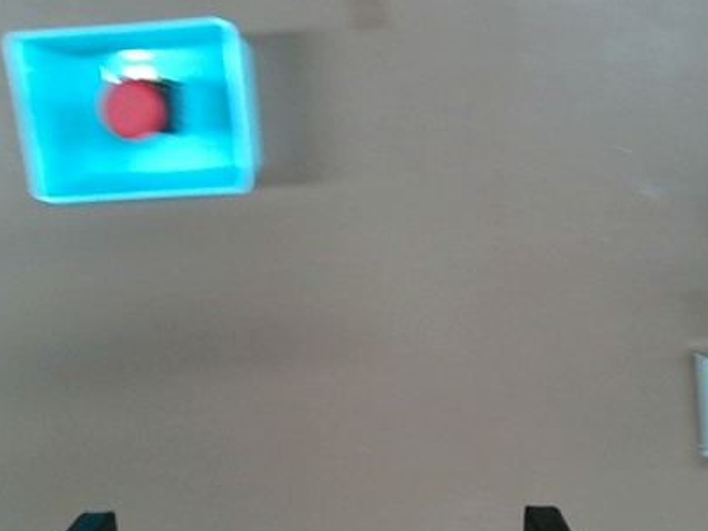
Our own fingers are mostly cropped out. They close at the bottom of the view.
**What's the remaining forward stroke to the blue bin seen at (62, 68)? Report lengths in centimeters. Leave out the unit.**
33

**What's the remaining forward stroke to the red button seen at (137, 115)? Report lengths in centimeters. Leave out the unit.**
28

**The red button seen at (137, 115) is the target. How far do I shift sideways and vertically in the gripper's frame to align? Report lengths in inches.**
left 5, up 5

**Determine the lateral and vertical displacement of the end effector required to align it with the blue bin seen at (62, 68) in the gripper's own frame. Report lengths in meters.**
left 0.21, up 0.17

